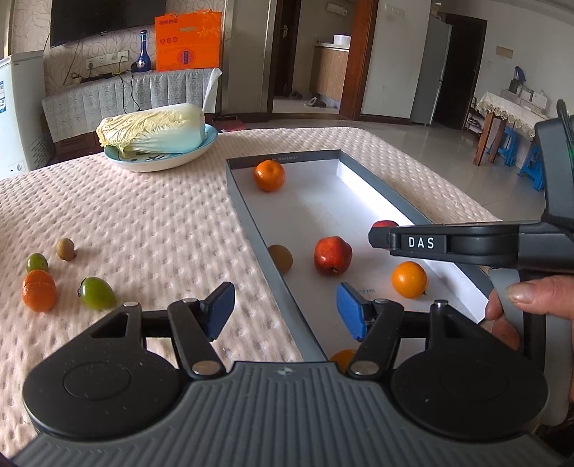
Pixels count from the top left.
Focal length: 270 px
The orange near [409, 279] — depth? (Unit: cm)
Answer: Roughly 20.7 cm
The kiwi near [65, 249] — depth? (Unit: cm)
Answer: Roughly 20.7 cm
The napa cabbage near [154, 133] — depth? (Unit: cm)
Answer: Roughly 36.8 cm
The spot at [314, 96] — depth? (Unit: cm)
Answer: Roughly 334.0 cm
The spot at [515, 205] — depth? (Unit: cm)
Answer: Roughly 162.3 cm
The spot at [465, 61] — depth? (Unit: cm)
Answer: Roughly 276.3 cm
